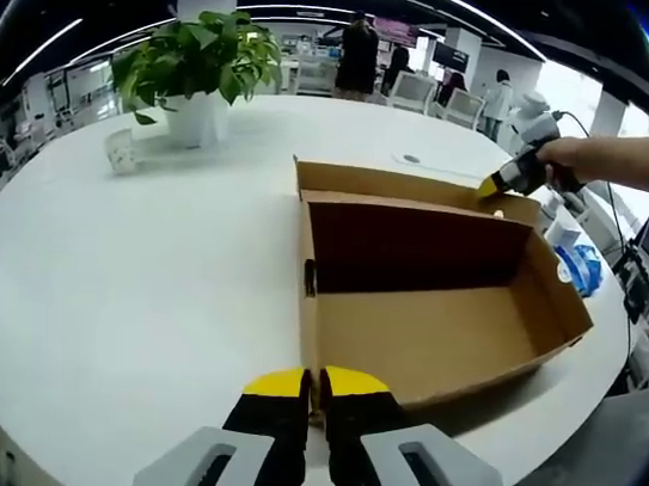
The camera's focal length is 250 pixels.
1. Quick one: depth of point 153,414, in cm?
approximately 13.3 cm
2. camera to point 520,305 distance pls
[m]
approximately 0.236 m
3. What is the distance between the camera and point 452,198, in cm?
approximately 37.9 cm
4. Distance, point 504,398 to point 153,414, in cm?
approximately 32.8 cm
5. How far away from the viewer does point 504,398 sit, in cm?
approximately 17.1 cm
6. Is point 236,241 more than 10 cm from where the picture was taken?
yes
